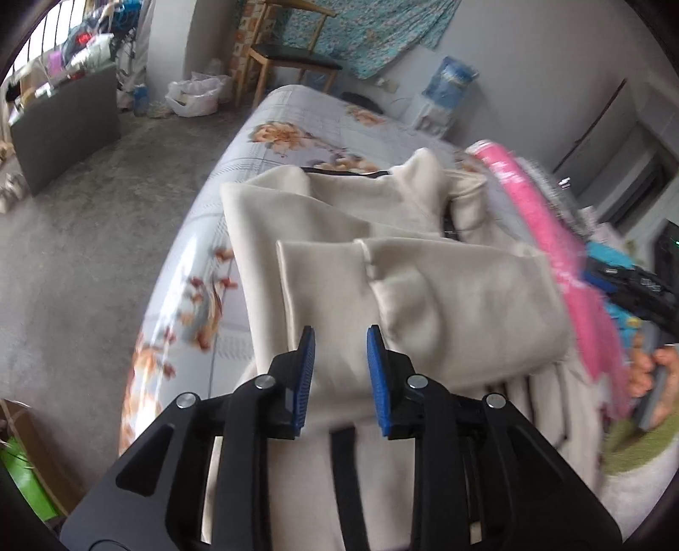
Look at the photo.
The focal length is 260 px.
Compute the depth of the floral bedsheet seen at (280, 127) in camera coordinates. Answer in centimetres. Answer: approx. 31.5 cm
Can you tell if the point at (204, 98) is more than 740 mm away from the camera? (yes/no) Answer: yes
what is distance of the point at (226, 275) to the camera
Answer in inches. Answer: approx. 7.0 in
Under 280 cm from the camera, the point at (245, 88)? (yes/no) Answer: yes
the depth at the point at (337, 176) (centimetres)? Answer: approx. 26.5 cm
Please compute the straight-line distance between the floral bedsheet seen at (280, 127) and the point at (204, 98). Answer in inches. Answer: approx. 43.4 in
